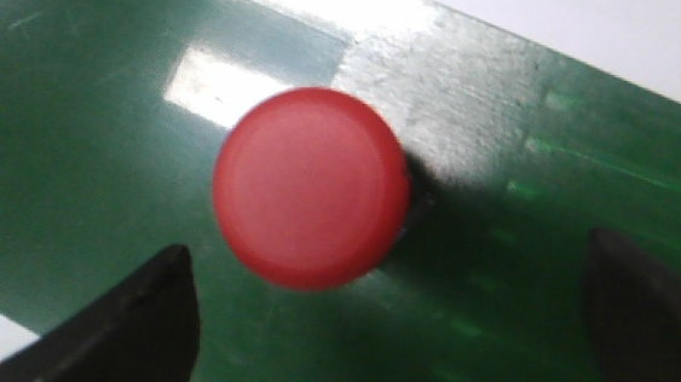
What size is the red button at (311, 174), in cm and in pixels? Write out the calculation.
True span ≈ 3.5 cm
Edges: (311, 88), (311, 288)
Span in pixels = 288 - 88 = 200 px
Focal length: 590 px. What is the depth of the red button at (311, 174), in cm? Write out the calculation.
Depth = focal length · true span / span in pixels = 590 · 3.5 / 200 = 10.3 cm
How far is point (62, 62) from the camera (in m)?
0.202
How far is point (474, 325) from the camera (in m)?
0.178
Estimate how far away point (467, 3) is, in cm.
26.2
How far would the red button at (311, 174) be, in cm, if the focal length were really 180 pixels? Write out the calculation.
Depth = focal length · true span / span in pixels = 180 · 3.5 / 200 = 3.1 cm
